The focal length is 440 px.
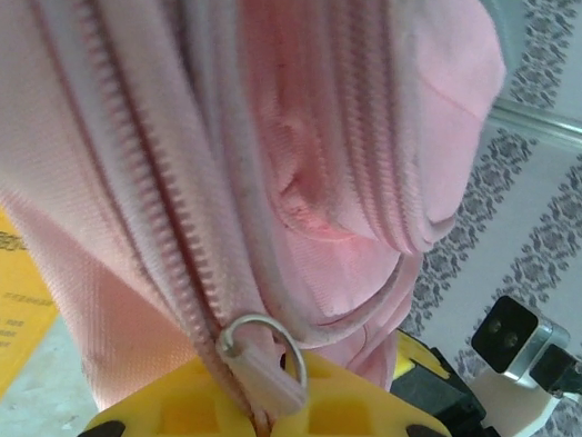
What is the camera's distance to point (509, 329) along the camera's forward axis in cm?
26.8

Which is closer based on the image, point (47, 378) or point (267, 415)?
point (267, 415)

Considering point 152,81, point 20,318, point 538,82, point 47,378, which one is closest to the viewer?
point 152,81

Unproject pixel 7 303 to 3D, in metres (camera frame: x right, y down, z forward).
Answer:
(-0.157, 0.047, 0.230)

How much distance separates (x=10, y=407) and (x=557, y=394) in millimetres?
337

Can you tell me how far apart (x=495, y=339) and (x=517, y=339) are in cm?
1.5

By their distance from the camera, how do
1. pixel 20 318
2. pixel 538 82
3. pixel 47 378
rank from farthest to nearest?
pixel 538 82 → pixel 47 378 → pixel 20 318

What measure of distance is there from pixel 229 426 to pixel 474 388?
10.16 inches

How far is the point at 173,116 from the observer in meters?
0.07

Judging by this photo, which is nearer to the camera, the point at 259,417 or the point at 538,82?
the point at 259,417

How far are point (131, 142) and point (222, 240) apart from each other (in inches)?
0.86

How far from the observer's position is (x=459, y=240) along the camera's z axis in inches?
31.13

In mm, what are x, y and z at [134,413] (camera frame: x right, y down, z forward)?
(-26, 32, 70)

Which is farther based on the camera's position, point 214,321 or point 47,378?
point 47,378

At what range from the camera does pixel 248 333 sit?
76 millimetres

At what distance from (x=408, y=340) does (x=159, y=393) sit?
0.22 m

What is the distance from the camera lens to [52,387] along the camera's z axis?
0.30 meters

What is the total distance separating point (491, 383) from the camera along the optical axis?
0.903ft

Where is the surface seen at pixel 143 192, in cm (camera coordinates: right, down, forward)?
(-2.4, -0.4, 7.0)

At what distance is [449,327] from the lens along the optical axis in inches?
29.66

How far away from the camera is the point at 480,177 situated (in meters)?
0.81

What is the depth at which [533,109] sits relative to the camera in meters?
0.78

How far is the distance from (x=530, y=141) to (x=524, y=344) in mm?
647
